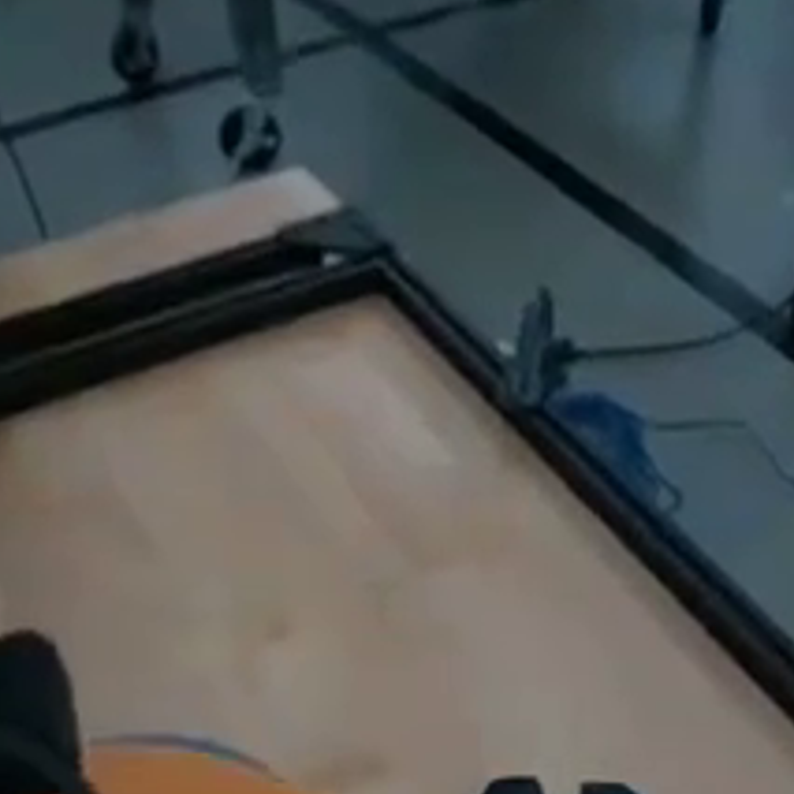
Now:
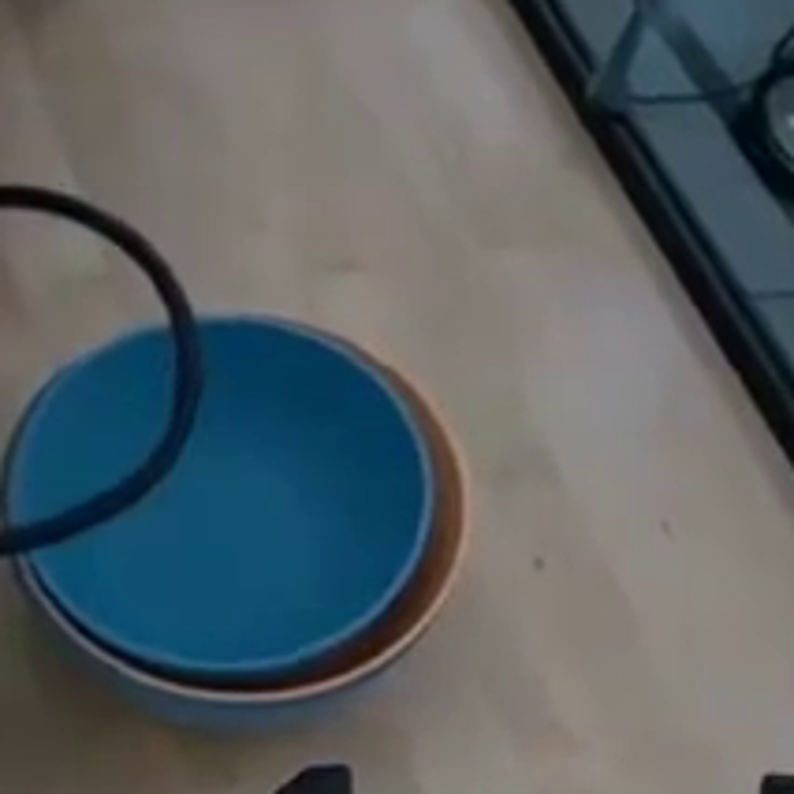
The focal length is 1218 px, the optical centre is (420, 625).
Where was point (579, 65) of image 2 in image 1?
[489, 372]
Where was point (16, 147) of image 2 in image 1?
out of view
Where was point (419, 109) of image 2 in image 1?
[341, 460]
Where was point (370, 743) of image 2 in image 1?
out of view
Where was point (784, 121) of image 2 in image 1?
out of view
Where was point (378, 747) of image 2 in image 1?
out of view
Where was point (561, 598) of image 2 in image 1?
out of view
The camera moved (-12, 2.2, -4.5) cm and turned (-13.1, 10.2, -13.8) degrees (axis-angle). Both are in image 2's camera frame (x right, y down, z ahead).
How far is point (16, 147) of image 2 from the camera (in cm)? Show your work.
Same point in image 1: out of view, so can't triangulate
Depth by eye ≈ 60.0 cm
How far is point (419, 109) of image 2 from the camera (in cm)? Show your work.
Same point in image 1: (341, 460)
Lens distortion: small
Corrected for the turn = (341, 460) rotated by (13.1, -10.2, 13.8) degrees = (189, 112)
Shift in x = 189 - 419 = -230 px
Pixels from centre = 189 - 420 = -231 px
Depth = (focal length · move right - pixels from centre · move ahead) / shift = (1218 · (-12) - (-231) · (-4.5)) / (-230) = (-14616 - 1039.5) / (-230) = -15655.5 / (-230) = 68.1 cm
